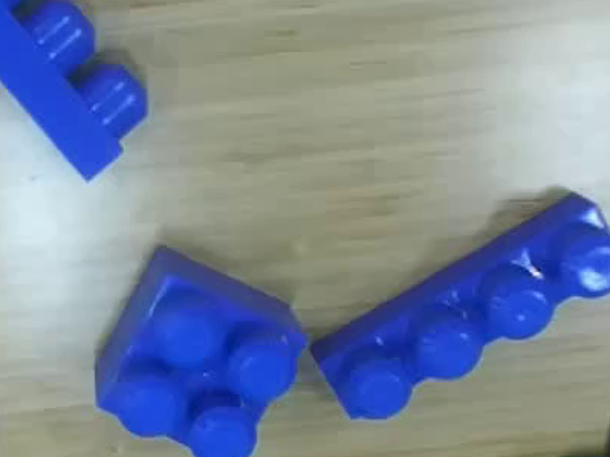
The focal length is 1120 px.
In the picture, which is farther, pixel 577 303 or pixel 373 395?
pixel 577 303

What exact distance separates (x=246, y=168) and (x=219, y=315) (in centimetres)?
6.9

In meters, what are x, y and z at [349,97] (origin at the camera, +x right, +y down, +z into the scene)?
(0.016, -0.052, 0.463)

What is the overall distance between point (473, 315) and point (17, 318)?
0.186 metres

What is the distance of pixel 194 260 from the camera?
46.3cm

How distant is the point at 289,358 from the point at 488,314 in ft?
0.277

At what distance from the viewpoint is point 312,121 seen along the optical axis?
1.517 ft

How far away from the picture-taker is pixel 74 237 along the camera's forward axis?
45.5 centimetres

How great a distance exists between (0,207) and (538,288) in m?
0.215

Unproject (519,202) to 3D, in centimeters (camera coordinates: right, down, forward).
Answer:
(8.6, -1.0, 48.8)

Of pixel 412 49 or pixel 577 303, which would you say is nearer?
pixel 412 49

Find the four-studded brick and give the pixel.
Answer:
(204, 358)

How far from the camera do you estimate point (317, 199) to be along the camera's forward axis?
1.545 ft

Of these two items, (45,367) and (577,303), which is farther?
(577,303)

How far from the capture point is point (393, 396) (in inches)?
17.93

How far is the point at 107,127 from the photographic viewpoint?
1.369 ft

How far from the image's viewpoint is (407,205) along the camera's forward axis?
0.479 meters

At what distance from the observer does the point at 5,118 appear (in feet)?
1.435
